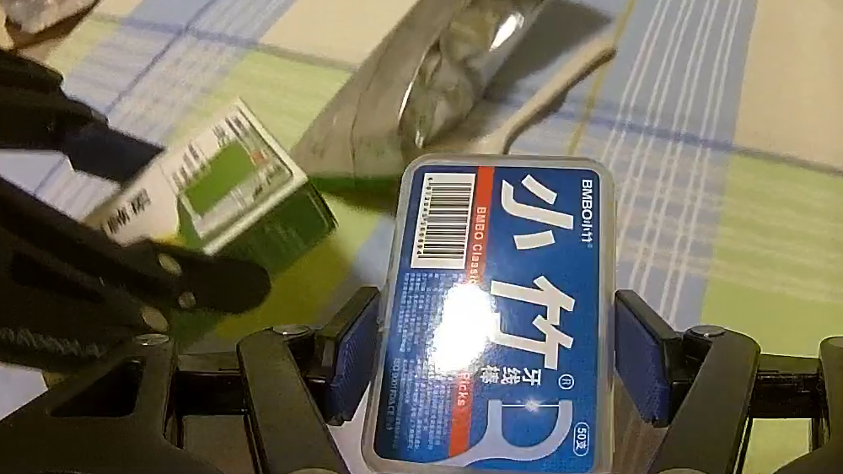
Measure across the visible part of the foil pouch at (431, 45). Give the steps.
Actual span ≈ 5.2 cm
Edge pixels: (401, 20), (484, 90)
Apparent span = √((484 - 401)² + (90 - 20)²) = 109 px
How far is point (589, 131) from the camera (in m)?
0.309
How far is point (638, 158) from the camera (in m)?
0.295
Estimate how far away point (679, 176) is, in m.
0.285
